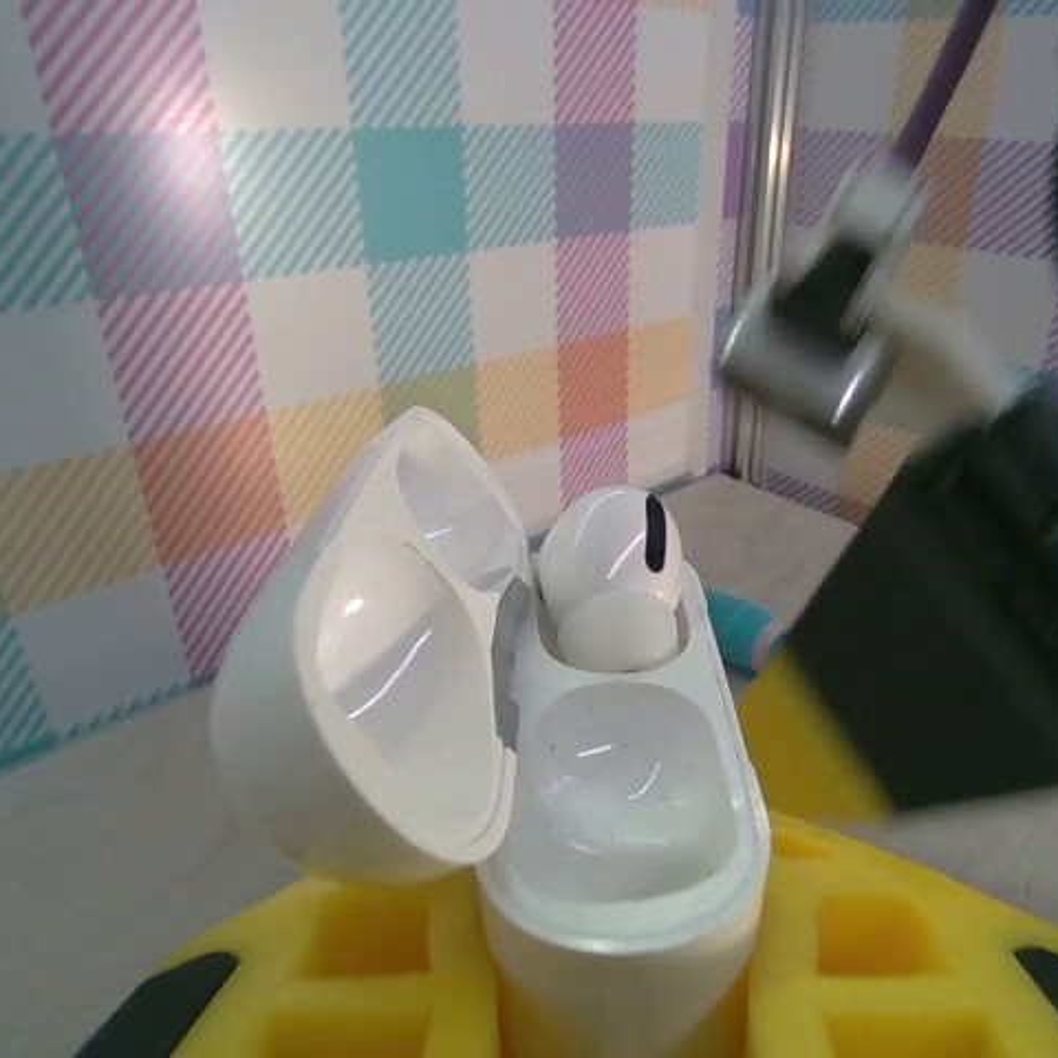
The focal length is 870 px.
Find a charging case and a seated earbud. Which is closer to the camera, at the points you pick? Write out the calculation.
Charging case: pixel (411, 737), depth ≈ 5.8 cm
Seated earbud: pixel (611, 556), depth ≈ 8.4 cm
Depths: 5.8 < 8.4
Closer to the camera: charging case
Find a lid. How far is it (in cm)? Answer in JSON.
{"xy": [336, 710], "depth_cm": 4.9}
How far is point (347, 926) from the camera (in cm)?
6.9
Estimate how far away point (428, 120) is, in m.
0.602
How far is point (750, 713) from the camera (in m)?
0.160
